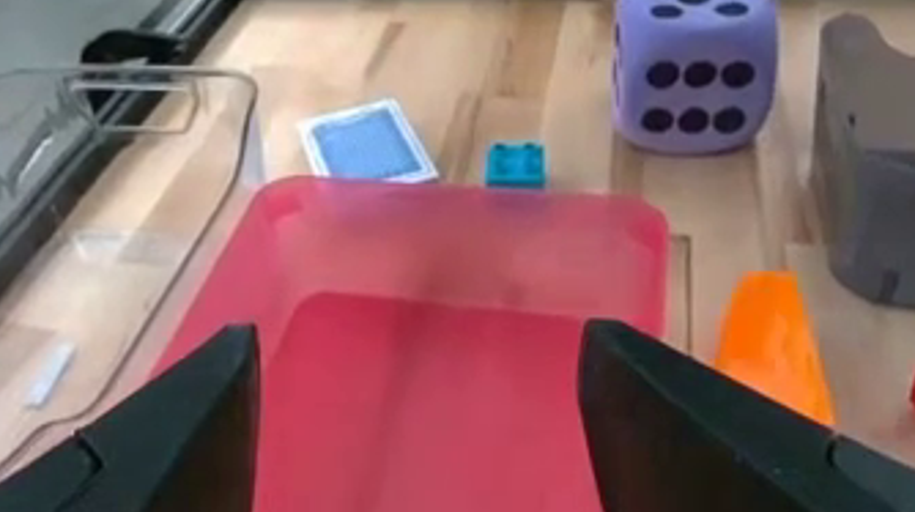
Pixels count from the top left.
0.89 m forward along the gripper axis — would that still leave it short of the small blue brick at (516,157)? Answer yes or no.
no

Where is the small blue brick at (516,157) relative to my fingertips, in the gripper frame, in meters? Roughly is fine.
right 0.08 m, down 0.09 m, forward 0.37 m

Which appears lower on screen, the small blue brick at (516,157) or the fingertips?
the fingertips

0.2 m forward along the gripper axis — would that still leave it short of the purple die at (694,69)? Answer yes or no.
yes

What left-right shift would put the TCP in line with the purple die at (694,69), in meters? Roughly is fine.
right 0.17 m

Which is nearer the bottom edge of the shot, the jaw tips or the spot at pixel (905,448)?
the spot at pixel (905,448)

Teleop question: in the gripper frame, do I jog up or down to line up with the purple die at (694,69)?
down

